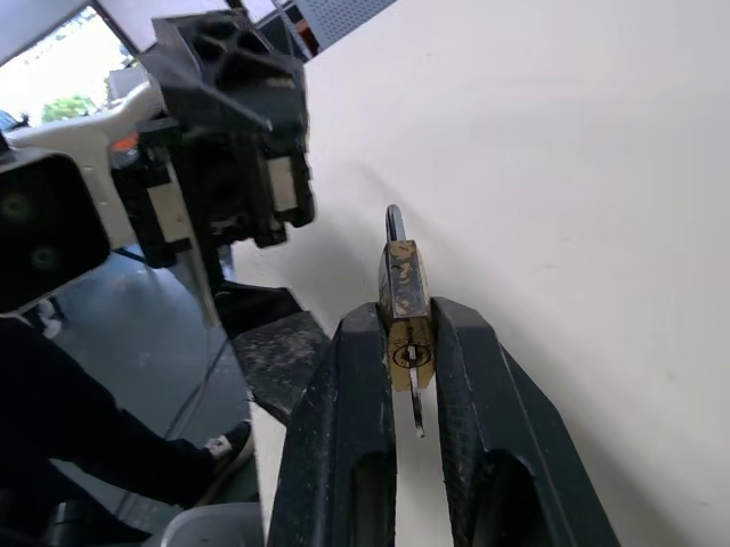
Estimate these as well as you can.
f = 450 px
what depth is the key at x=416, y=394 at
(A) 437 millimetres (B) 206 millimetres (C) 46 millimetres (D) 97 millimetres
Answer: D
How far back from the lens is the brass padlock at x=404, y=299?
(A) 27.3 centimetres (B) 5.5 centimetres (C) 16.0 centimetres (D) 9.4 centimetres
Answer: D
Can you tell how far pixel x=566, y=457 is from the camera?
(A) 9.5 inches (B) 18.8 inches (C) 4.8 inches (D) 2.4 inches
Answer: D
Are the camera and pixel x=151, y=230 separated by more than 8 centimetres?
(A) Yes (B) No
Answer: A
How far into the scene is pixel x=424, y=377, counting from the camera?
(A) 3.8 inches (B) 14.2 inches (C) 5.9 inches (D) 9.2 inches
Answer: A
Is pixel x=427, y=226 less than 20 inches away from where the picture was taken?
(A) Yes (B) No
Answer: A
